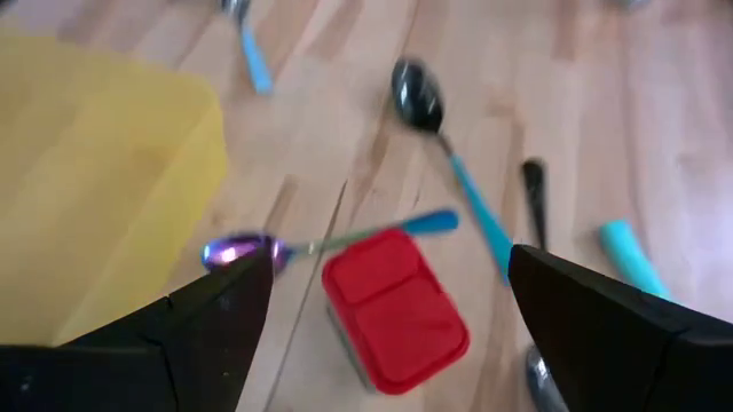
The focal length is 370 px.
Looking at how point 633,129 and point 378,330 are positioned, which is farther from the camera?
point 633,129

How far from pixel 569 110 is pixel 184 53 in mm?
351

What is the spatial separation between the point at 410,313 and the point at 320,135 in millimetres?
183

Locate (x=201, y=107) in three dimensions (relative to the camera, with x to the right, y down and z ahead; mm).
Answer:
(-112, -66, 254)

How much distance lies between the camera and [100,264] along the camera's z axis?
0.245 meters

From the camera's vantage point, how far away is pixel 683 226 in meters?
0.283

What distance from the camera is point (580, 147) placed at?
1.028 ft

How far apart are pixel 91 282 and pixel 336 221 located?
6.47 inches

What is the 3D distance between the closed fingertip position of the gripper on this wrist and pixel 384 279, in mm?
62

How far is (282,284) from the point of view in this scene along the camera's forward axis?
247 mm

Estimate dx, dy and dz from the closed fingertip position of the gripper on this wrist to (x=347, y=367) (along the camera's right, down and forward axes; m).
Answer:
(-0.021, 0.081, 0.116)

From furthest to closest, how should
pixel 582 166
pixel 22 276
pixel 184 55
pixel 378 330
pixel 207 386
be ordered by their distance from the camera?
pixel 184 55, pixel 582 166, pixel 22 276, pixel 378 330, pixel 207 386

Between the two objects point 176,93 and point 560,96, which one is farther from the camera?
point 560,96

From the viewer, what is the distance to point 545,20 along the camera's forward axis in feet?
1.275

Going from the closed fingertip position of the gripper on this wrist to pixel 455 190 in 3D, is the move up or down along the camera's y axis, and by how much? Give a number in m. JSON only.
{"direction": "up", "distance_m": 0.029}

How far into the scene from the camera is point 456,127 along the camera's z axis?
31.5 cm

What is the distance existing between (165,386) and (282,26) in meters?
0.365

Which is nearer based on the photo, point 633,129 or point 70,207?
point 70,207

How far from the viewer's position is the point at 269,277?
0.105m

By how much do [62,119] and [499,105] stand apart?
1.196 feet

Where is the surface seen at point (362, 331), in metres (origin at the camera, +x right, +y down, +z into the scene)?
(-0.001, 0.054, 0.158)

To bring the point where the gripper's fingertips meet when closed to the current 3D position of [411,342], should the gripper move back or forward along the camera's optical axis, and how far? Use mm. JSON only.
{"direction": "forward", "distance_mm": 48}

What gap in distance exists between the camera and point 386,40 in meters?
0.361

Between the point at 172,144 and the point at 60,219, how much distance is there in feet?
0.298

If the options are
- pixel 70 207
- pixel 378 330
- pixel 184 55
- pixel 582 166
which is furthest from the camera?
pixel 184 55

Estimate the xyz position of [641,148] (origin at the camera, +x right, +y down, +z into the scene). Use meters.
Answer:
(0.237, -0.048, 0.316)

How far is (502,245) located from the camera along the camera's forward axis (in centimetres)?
26.5
